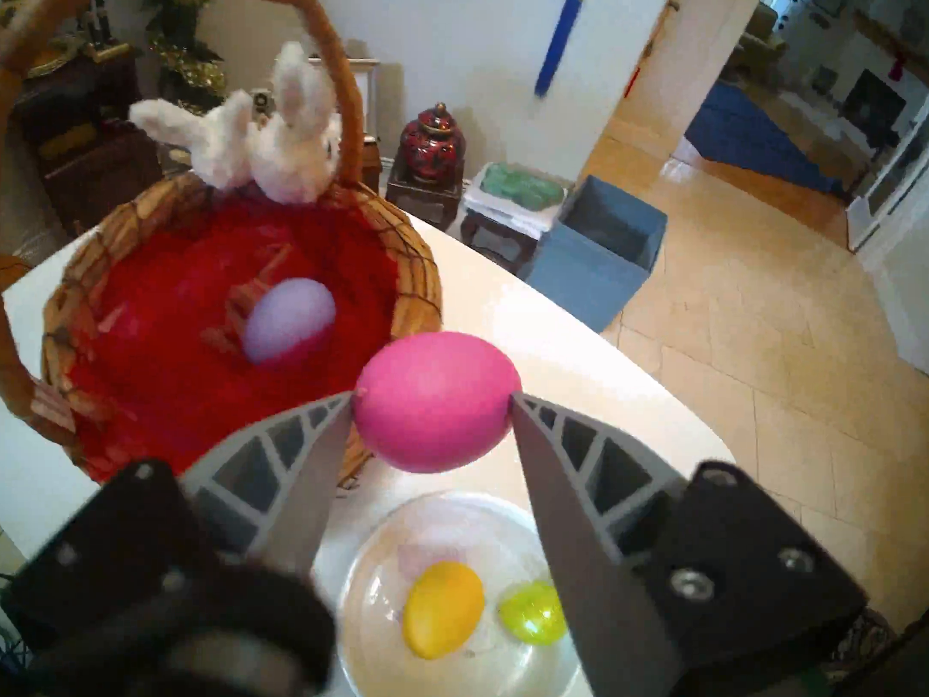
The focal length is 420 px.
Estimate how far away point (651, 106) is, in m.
2.312
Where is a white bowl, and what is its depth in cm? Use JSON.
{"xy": [497, 673], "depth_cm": 21.0}
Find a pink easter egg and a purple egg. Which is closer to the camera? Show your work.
Pink easter egg: at (432, 392), depth: about 11.1 cm
Purple egg: at (292, 316), depth: about 20.4 cm
Depths: 11.1 < 20.4
Closer: pink easter egg
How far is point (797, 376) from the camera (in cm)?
149.9
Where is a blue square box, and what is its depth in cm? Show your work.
Location: (596, 257)
Edges: (555, 223), (644, 281)
Span in pixels = sqrt((644 - 555)^2 + (281 - 223)^2) = 106 px
Real span: about 32.3 cm
Depth = focal length * real span / span in pixels = 420 * 32.3 / 106 = 128.0 cm
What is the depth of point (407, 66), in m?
1.370
